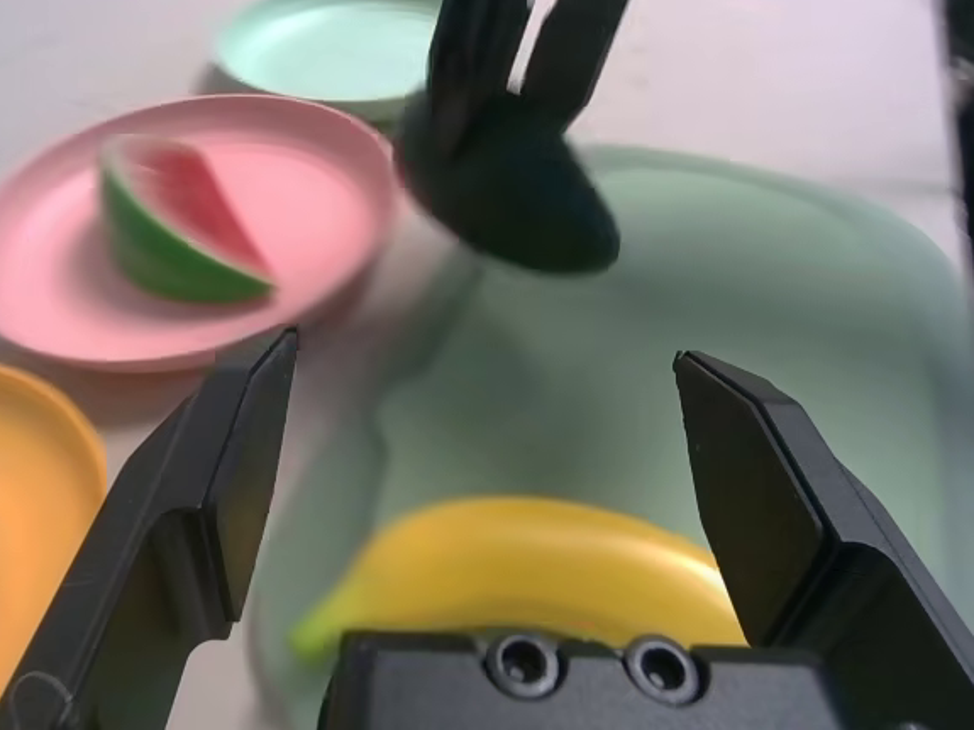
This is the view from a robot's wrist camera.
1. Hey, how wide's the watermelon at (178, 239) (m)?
Close to 0.060 m.
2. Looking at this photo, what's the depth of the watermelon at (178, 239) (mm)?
Estimated at 277 mm.
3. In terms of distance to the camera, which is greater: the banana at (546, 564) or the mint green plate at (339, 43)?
Looks like the mint green plate.
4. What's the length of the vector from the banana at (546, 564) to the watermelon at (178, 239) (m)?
Roughly 0.195 m in a straight line.
